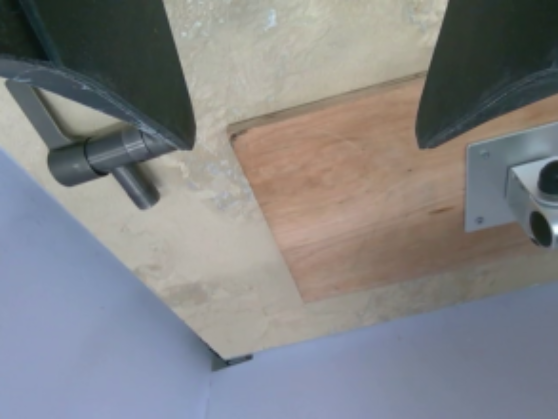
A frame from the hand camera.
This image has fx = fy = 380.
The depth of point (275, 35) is 0.234 metres.
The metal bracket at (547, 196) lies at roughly 0.256 metres from the camera.
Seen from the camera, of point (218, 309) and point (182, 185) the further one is point (218, 309).
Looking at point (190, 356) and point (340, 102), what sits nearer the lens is point (340, 102).
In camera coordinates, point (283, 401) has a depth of 0.466 metres.
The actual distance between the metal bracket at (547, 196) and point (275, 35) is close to 0.219 metres.
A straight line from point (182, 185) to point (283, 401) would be 0.308 metres long.
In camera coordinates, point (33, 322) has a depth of 0.305 metres.
